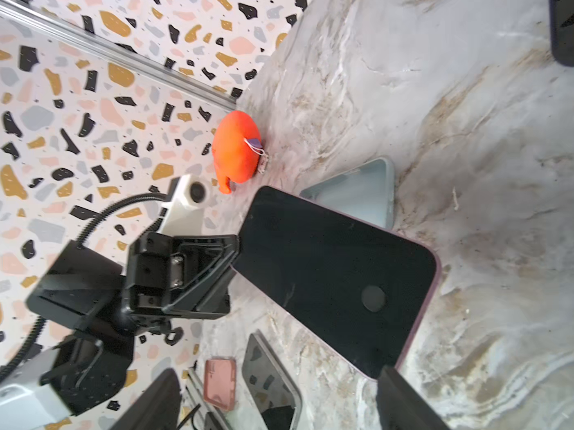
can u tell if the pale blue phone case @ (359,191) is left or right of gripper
Right

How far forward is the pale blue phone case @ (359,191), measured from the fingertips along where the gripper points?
21.5 centimetres

